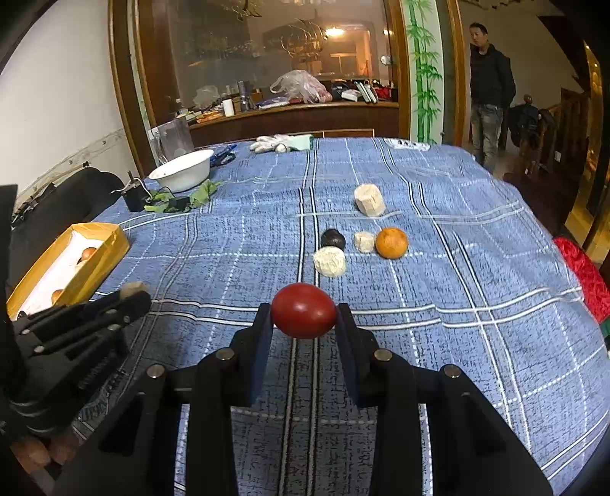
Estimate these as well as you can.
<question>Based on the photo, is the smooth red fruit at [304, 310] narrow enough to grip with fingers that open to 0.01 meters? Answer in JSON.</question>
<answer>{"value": false}</answer>
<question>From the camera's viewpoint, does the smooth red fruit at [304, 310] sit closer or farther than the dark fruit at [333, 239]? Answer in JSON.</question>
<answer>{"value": "closer"}</answer>
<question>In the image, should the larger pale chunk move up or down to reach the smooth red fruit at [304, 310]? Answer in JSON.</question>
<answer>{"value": "down"}</answer>
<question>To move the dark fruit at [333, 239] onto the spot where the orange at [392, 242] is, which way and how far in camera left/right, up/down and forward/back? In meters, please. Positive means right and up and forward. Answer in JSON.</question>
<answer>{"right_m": 0.053, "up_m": -0.004, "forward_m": -0.023}</answer>
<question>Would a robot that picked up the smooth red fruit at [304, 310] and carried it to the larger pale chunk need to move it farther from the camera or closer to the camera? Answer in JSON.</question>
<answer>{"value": "farther"}</answer>
